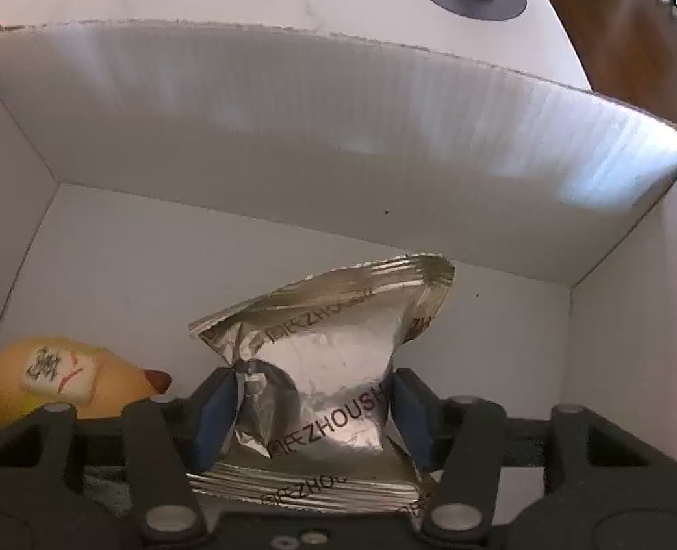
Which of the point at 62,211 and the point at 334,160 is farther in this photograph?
the point at 62,211

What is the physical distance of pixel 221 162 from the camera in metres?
0.19

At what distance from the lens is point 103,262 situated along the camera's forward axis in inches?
8.49

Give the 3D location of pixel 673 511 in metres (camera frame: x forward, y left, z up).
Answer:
(0.051, -0.048, -0.034)

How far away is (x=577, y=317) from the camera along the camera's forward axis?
19.2 centimetres

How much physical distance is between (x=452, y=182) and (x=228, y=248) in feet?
0.35

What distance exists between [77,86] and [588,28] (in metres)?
1.80

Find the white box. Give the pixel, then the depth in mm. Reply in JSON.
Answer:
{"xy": [262, 115], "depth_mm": 158}

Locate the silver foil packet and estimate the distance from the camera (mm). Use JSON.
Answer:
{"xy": [327, 342], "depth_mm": 137}

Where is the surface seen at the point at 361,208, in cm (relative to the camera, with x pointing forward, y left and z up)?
(19.5, -0.9, 2.7)

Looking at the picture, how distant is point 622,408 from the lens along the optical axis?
5.19 inches

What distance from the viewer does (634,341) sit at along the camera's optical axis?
0.443 ft

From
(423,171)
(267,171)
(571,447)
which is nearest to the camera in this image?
(571,447)

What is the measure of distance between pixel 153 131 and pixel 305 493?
15.2 cm

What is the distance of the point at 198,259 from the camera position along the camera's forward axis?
216 millimetres

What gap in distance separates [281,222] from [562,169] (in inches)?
5.04

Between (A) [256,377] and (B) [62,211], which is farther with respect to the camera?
(B) [62,211]

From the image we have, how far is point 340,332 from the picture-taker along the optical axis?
0.14m

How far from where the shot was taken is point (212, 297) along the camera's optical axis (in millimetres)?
209
